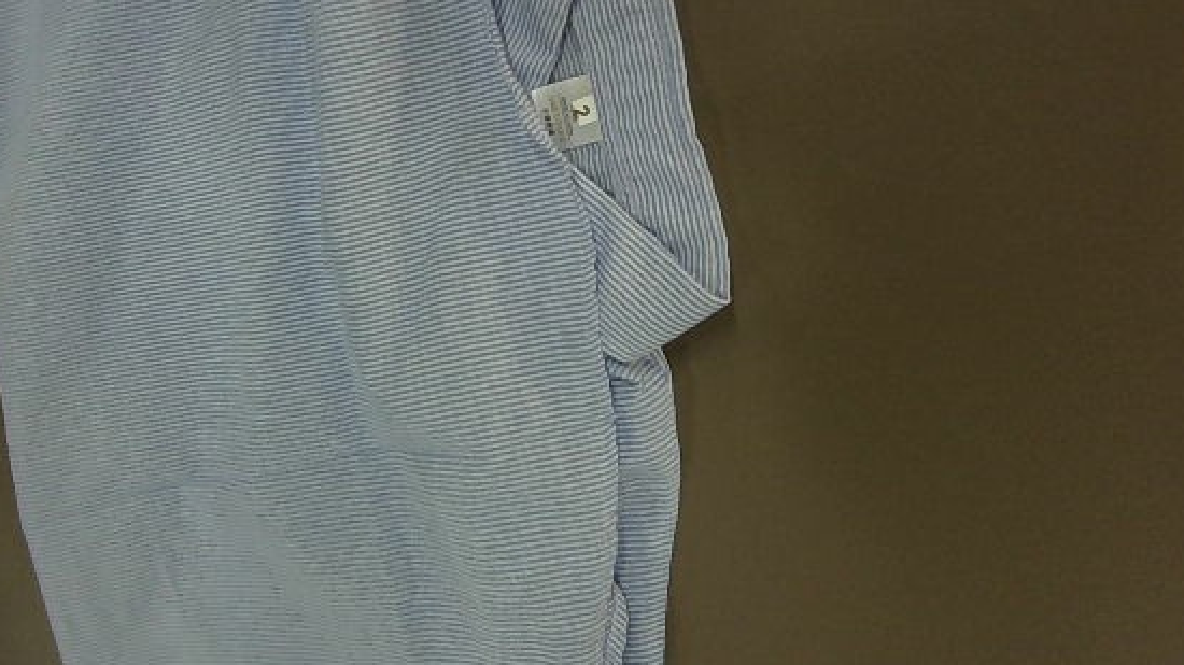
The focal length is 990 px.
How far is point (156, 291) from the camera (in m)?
0.474
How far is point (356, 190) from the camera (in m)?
0.412
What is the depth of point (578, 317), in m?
0.377
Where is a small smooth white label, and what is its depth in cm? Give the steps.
Location: (567, 108)
Opposite edges: (560, 83), (578, 147)
Span in the image = sqrt((578 - 560)^2 + (147 - 83)^2) = 66 px
Physical span: about 2.6 cm
Distance = focal length * physical span / span in the image = 990 * 2.6 / 66 = 39.0 cm
